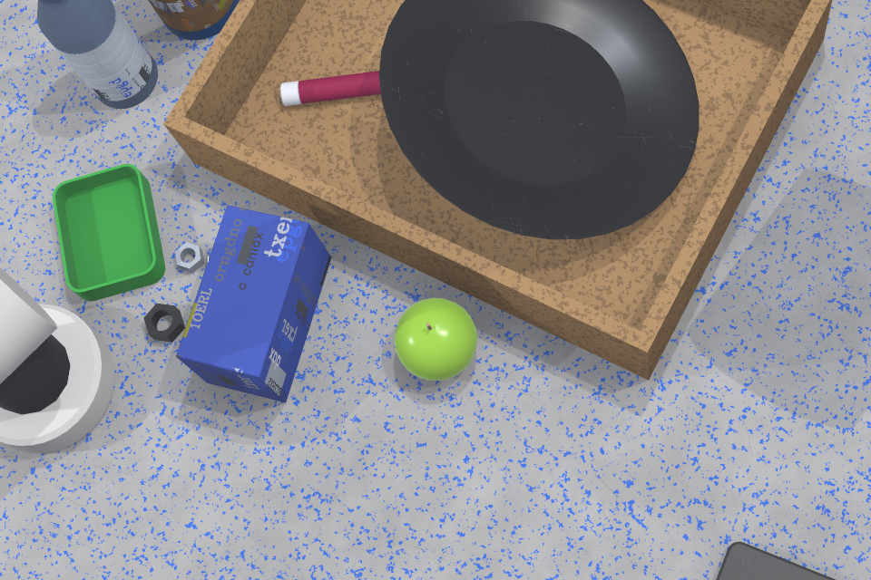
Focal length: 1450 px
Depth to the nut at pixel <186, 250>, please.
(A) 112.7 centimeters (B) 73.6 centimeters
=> (A) 112.7 centimeters
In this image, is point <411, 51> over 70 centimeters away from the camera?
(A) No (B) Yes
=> (B) Yes
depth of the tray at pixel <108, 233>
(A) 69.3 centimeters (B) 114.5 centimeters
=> (B) 114.5 centimeters
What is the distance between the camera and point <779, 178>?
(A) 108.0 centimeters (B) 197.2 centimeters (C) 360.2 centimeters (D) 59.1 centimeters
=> (A) 108.0 centimeters
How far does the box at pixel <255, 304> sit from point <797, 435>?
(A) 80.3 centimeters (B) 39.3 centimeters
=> (B) 39.3 centimeters
